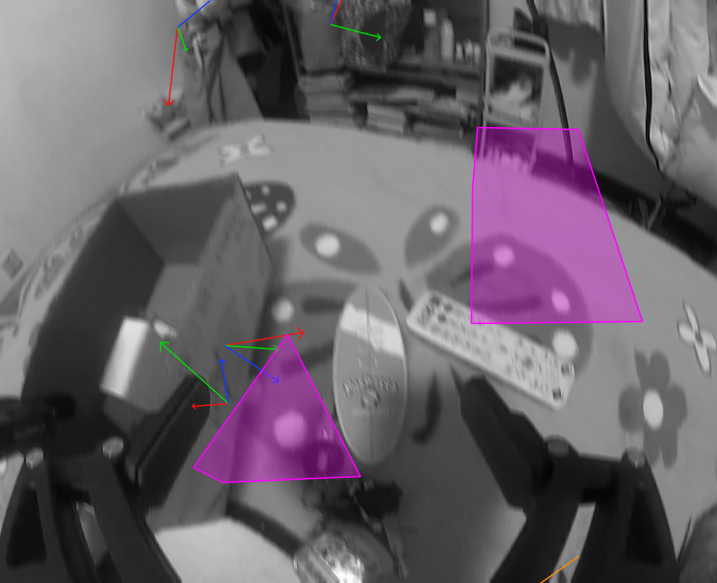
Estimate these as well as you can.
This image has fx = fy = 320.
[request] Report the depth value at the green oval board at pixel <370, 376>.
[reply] approximately 23.4 cm
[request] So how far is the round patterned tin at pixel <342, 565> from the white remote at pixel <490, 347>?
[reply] approximately 18.5 cm
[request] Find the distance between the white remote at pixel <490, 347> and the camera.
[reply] approximately 22.9 cm
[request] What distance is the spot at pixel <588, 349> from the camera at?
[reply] approximately 22.8 cm
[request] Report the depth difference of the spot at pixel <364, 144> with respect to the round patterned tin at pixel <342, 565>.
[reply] approximately 31.1 cm
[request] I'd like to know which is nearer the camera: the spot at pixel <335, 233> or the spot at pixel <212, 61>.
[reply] the spot at pixel <335, 233>
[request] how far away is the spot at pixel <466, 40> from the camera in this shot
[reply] approximately 79.5 cm
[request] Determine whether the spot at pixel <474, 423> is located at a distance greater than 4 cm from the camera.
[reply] yep
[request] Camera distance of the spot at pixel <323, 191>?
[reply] approximately 37.3 cm
